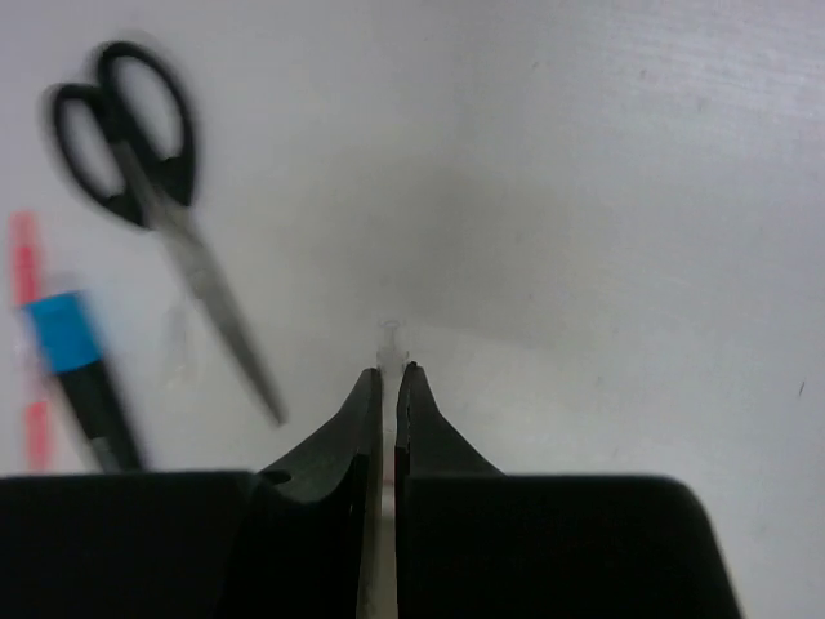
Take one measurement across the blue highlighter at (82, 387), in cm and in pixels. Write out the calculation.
Real span ≈ 2.0 cm
Opposite edges: (65, 394), (109, 377)
Span in pixels = √((109 - 65)² + (394 - 377)²) = 47 px
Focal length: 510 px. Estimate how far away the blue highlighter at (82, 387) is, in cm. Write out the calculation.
Depth = focal length · real span / span in pixels = 510 · 2.0 / 47 = 21.7 cm
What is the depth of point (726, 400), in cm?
16.5
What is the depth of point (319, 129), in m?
0.176
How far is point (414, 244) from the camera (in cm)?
17.9
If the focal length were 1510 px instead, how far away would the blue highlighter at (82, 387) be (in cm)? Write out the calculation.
Depth = focal length · real span / span in pixels = 1510 · 2.0 / 47 = 64.3 cm
